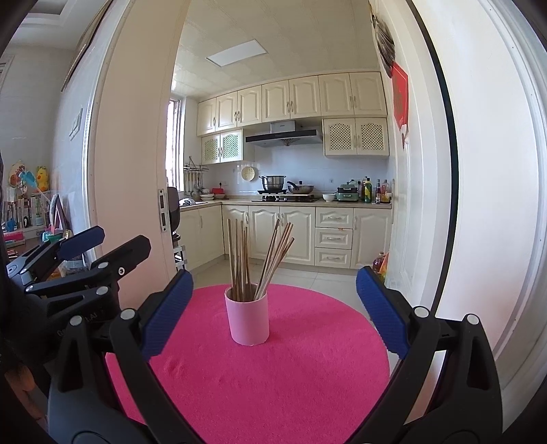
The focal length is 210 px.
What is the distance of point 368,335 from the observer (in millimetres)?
350

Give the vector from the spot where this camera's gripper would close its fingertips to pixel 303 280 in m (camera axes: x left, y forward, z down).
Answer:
(-0.294, 1.999, 0.701)

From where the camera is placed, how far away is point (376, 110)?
75.70 inches

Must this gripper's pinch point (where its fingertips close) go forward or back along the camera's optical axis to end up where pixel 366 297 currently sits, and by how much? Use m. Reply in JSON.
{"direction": "back", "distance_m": 0.033}

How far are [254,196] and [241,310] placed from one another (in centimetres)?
251.4

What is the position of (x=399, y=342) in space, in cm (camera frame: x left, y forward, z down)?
(-5.0, 6.2, 5.4)

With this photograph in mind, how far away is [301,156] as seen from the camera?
8.736 feet

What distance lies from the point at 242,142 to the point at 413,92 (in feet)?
8.223

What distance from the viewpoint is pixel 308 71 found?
2079 millimetres

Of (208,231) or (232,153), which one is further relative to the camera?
(232,153)

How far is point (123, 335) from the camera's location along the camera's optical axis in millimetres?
52

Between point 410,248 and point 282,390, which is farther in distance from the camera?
point 410,248

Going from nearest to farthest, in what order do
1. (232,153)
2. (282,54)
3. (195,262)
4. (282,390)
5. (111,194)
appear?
1. (282,390)
2. (111,194)
3. (282,54)
4. (195,262)
5. (232,153)

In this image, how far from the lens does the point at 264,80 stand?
7.559ft

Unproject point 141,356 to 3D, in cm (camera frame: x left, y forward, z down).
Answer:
(4.4, 4.6, 4.8)

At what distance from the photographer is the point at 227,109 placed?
8.631 feet

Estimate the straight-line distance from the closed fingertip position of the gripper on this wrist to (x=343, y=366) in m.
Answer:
0.302

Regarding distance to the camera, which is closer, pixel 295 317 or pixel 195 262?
pixel 295 317

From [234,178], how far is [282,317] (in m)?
2.845

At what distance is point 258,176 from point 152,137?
241.7 centimetres

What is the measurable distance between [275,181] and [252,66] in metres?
1.444

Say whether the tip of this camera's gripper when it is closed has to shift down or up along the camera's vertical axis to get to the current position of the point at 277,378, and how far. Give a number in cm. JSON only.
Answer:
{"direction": "down", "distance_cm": 24.1}

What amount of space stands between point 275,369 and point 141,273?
19.23 inches

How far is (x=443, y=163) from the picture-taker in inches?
13.11

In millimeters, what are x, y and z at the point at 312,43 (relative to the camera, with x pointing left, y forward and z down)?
(-348, 1494, -1561)

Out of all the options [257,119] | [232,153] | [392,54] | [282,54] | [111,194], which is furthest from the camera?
[232,153]

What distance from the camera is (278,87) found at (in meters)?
2.303
